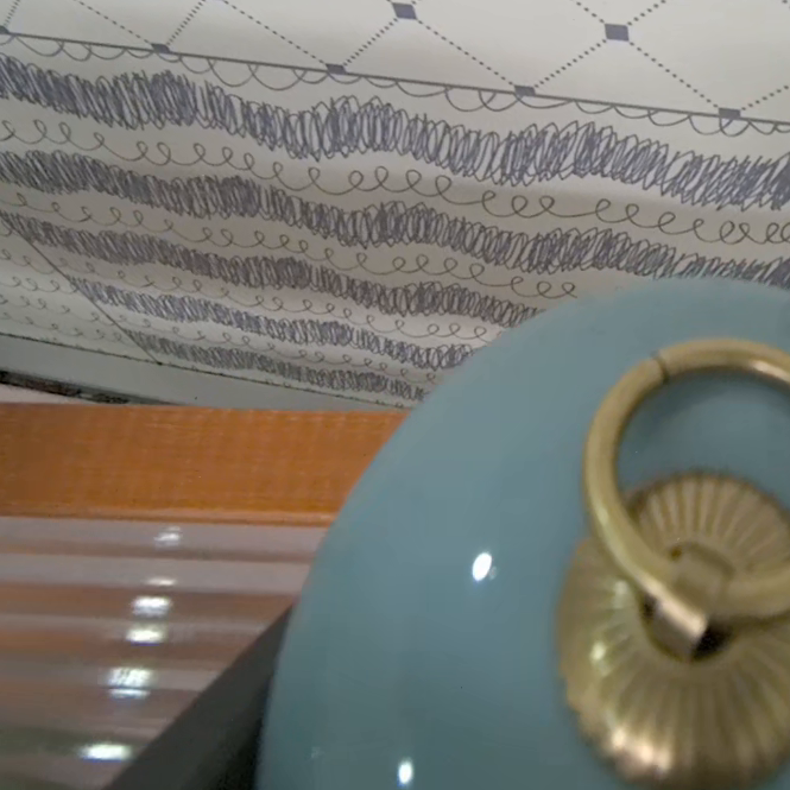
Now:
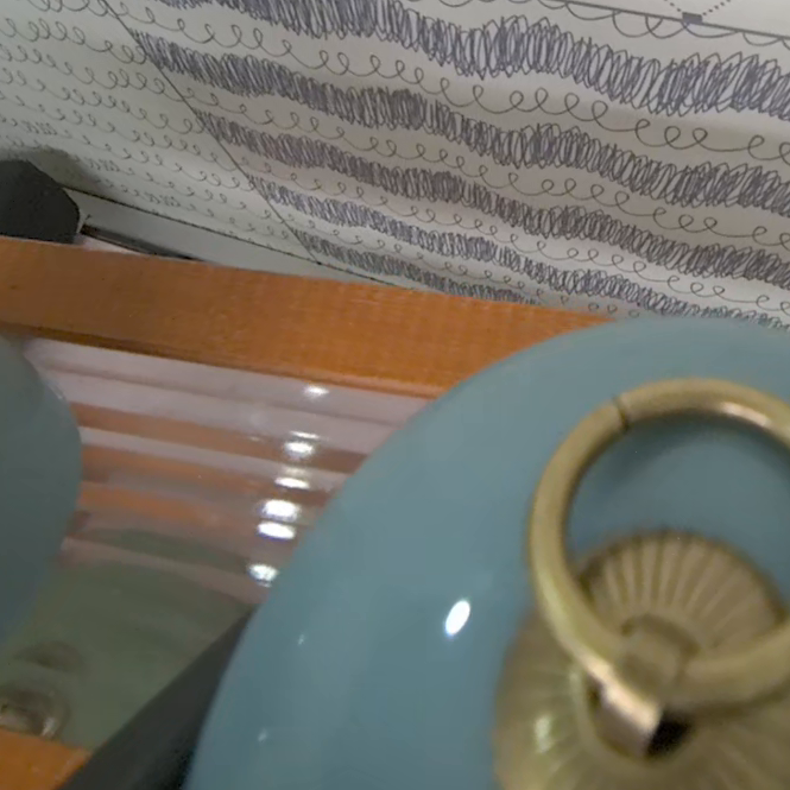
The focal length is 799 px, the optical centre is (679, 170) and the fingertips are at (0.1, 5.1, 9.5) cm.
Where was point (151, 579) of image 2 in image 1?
out of view
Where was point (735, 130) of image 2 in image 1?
[581, 195]
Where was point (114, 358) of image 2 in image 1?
out of view
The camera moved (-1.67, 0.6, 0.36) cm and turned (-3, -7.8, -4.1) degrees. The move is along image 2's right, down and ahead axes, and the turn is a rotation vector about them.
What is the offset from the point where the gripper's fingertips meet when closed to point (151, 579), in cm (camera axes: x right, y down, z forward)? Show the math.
In image 1: out of view, so can't triangulate
Depth by eye ~ 15.3 cm
Right of the camera ~ -10.1 cm
Down from the camera ~ 7.3 cm
From the fingertips = (right, down, depth) - fingertips = (-10.1, 7.3, 15.3) - (0.1, 5.1, 9.5) = (-10.2, 2.2, 5.8) cm
Between the fingers? no
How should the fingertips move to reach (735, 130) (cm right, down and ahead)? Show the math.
In image 1: (581, 195)
Lens distortion: small
With the camera's turn undone = (581, 195) rotated by (3, 7.8, 4.1) degrees = (690, 150)
Parallax in x = 690 - 735 = -45 px
Pixels from centre = 690 - 679 = 11 px
Depth = (focal length * move right - pixels from centre * move ahead) / parallax = (799 * (-1.67) - 11 * 0.36) / (-45) = (-1334.33 - 3.96) / (-45) = -1338.29 / (-45) = 29.7 cm
Right of the camera = (x - centre x) * depth / focal length = (735 - 679) * 29.7 / 799 = 2.1 cm
Down from the camera = (y - centre y) * depth / focal length = (130 - 170) * 29.7 / 799 = -1.5 cm
From the fingertips = (right, down, depth) - fingertips = (2.1, -1.5, 29.7) - (0.1, 5.1, 9.5) = (2.0, -6.6, 20.2) cm
Between the fingers? no
